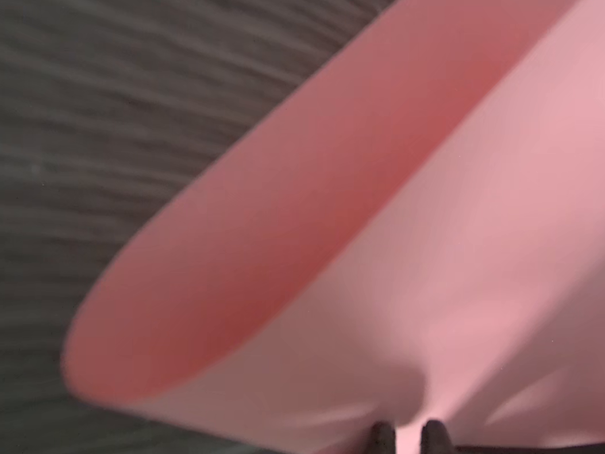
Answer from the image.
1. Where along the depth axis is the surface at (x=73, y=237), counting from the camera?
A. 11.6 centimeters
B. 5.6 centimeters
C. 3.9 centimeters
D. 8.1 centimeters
B
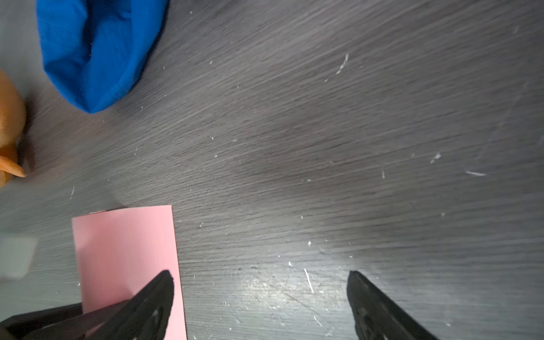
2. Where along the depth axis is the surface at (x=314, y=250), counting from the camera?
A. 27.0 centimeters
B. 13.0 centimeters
B
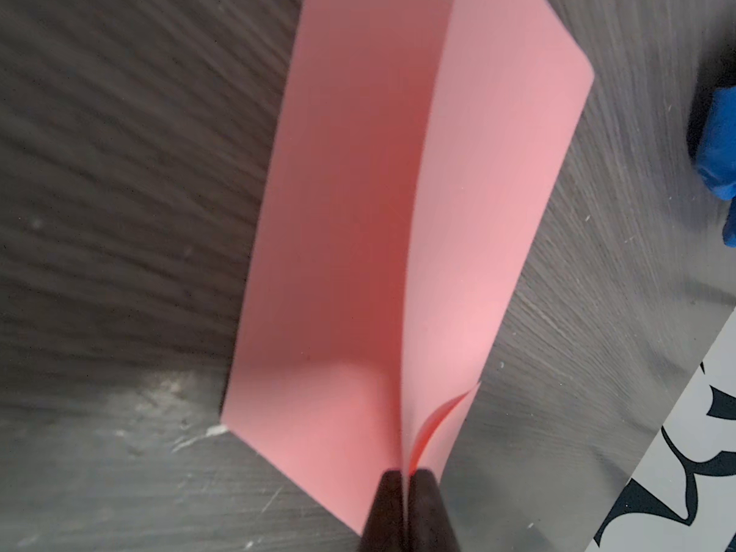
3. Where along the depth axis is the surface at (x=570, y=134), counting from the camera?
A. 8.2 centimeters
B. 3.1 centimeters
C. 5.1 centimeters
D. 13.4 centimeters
D
